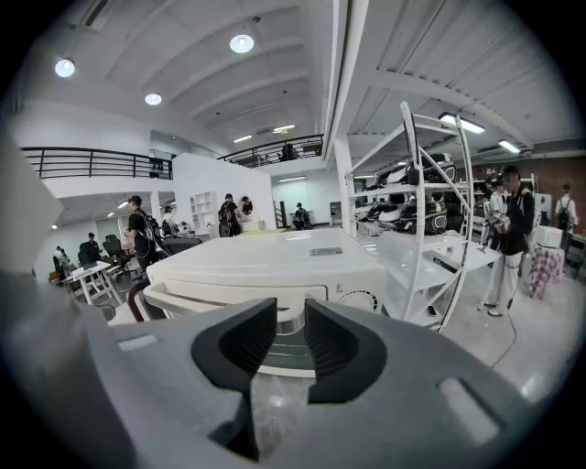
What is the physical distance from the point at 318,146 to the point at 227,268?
5540 millimetres

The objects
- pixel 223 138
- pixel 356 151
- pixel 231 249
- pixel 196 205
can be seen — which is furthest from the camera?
pixel 223 138

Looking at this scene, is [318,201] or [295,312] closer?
[295,312]

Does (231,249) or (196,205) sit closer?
(231,249)

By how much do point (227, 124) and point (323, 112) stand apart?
440.5cm

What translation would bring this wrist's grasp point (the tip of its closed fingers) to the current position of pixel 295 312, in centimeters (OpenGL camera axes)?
(1.2, -2.3, -1.2)

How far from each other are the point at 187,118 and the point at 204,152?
2.057 meters

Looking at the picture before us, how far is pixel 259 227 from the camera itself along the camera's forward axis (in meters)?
3.682

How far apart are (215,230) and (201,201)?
1.055 m

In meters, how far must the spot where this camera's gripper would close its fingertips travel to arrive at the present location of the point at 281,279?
0.045

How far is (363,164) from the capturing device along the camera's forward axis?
1.596 metres

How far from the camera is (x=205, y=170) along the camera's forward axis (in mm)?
3731

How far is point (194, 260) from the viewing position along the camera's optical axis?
0.736 feet

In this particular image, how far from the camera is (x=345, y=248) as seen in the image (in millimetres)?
201

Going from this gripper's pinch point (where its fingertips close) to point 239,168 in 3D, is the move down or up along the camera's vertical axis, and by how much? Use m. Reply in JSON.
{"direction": "up", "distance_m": 1.878}

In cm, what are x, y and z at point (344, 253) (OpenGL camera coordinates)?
(7.6, -3.0, -18.5)

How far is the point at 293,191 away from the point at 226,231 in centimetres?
313.9

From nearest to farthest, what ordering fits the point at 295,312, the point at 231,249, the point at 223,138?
the point at 295,312 < the point at 231,249 < the point at 223,138

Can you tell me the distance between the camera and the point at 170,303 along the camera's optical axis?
14.4cm

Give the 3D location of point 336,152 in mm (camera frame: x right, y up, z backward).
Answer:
(910, 1561, -2444)

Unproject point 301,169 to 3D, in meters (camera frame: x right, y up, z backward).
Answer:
(0.396, 2.154, -4.588)

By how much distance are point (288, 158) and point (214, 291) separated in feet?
18.165

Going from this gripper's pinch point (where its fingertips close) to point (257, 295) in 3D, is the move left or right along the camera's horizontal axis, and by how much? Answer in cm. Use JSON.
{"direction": "left", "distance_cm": 3.3}

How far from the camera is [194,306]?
14.2 centimetres

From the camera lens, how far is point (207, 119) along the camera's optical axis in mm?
4594

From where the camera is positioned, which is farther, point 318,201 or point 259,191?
point 318,201

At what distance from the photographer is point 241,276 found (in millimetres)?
160
